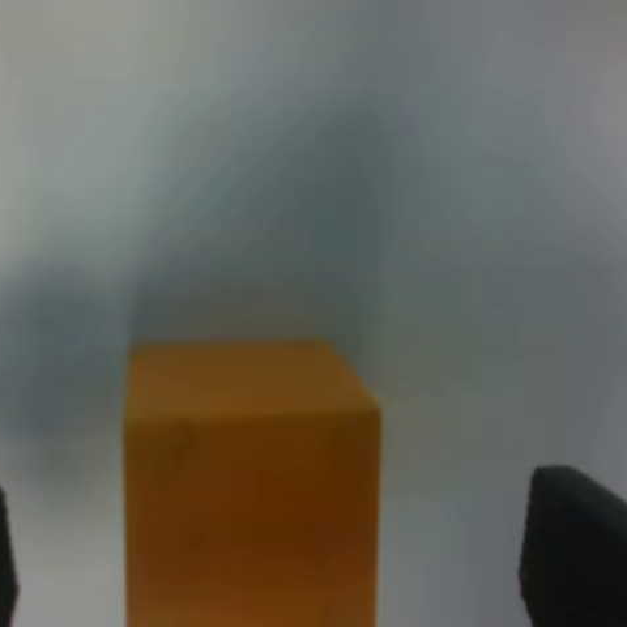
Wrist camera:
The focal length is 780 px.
Up or down, going by the wrist camera, to point the end effector at the orange block?
Answer: up
